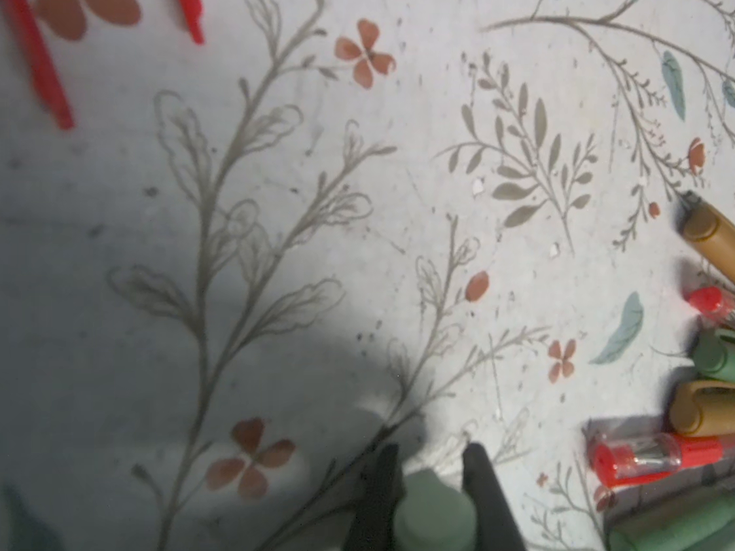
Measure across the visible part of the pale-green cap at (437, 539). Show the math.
Physical size ≈ 1.3 cm
Endpoints: (393, 539), (476, 539)
Size in the image = 476 - 393 = 83 px
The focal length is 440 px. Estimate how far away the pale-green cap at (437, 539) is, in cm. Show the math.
Distance = focal length * physical size / size in the image = 440 * 1.3 / 83 = 6.9 cm
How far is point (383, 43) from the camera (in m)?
0.090
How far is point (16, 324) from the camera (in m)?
0.063
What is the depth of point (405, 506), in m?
0.073
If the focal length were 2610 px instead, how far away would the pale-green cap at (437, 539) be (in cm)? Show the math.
Distance = focal length * physical size / size in the image = 2610 * 1.3 / 83 = 40.9 cm
